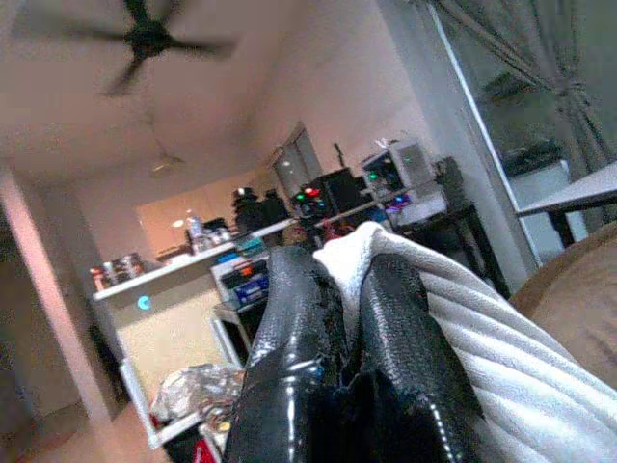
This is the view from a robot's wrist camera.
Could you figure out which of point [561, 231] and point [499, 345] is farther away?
point [561, 231]
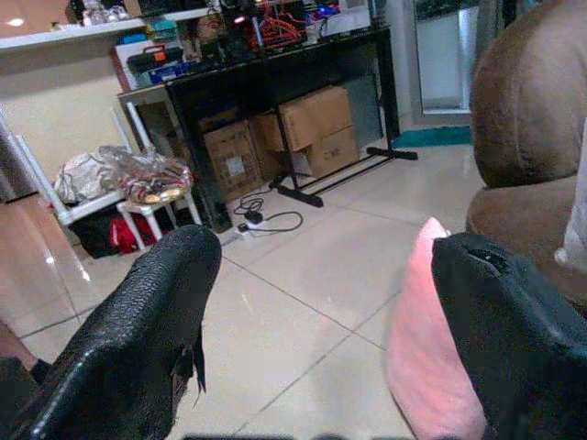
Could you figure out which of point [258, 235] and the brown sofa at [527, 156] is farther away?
point [258, 235]
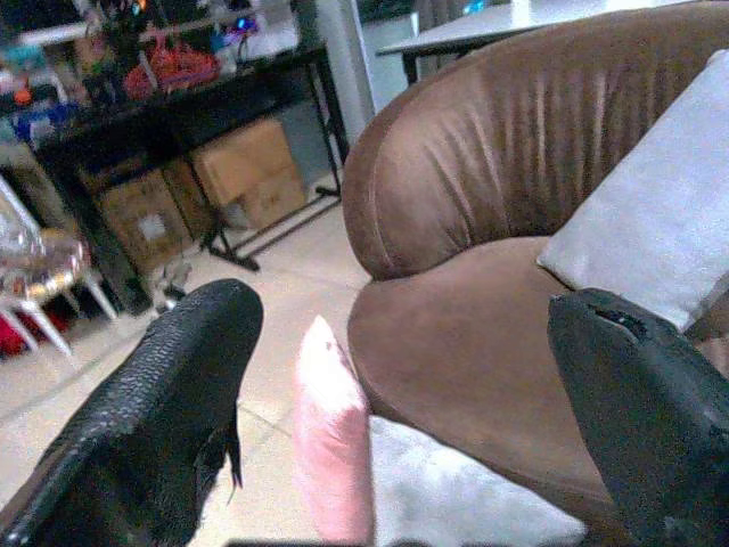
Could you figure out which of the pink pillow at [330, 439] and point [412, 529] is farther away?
pink pillow at [330, 439]
